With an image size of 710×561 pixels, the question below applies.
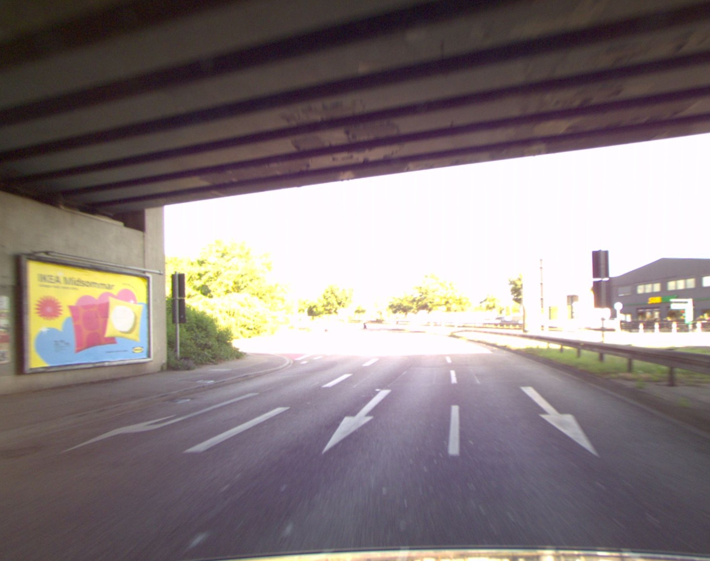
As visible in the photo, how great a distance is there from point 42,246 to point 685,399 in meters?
14.3

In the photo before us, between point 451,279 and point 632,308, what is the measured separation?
907 inches

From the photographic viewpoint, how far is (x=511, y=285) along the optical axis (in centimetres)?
5721

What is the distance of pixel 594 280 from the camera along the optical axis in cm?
1245

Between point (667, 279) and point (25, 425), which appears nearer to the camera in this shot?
point (25, 425)

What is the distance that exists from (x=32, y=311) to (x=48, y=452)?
5.47 metres

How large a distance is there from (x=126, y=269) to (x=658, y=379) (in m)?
14.6

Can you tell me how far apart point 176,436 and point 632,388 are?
867cm

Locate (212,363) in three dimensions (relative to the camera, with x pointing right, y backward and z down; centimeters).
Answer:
(-532, -1713, 326)

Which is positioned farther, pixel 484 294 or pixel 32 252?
pixel 484 294

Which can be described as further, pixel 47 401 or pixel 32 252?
pixel 32 252

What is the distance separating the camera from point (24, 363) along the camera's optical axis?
1061 cm

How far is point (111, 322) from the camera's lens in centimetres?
1298

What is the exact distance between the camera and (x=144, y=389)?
38.4 feet

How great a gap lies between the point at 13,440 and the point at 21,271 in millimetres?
5174

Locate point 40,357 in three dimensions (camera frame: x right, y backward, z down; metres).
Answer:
(-7.28, -11.00, 1.89)

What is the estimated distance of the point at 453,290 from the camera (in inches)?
2127

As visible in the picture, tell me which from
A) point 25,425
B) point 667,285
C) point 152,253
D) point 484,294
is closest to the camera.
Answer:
point 25,425

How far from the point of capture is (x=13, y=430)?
7464mm

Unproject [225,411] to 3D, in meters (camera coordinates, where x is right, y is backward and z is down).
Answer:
(-2.62, -9.12, 2.77)

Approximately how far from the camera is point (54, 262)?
11314mm

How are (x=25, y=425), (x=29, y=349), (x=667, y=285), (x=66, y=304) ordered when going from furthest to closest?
1. (x=667, y=285)
2. (x=66, y=304)
3. (x=29, y=349)
4. (x=25, y=425)

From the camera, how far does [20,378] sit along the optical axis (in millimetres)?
10494
